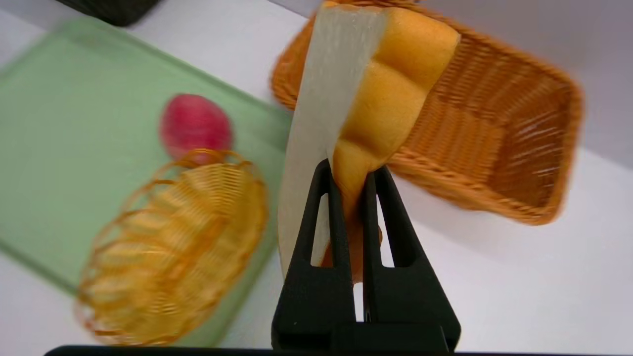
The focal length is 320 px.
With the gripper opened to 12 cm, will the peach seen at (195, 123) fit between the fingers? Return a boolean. true
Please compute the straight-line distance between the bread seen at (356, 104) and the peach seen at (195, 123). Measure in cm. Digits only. 24.4
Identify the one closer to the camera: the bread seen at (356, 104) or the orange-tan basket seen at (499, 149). bread
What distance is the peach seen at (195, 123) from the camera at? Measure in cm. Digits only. 29.8
